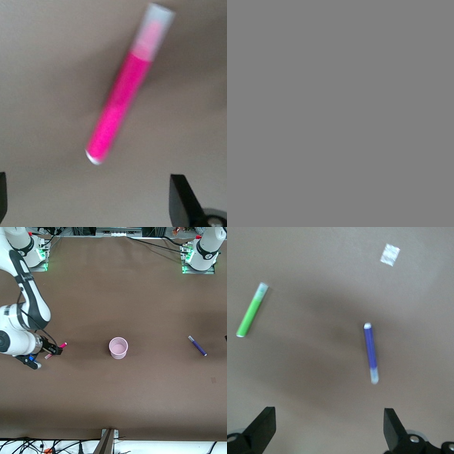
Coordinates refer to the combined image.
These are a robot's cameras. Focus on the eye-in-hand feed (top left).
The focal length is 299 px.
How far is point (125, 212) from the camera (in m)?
0.267
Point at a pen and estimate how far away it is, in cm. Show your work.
Location: (129, 84)
Edges: (116, 79), (136, 89)
Size in pixels = √((136 − 116)² + (89 − 79)²) = 22 px
Physical size ≈ 1.7 cm
Depth = focal length × physical size / size in pixels = 299 × 1.7 / 22 = 23.1 cm
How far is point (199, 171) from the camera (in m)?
0.245
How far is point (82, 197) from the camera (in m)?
0.263
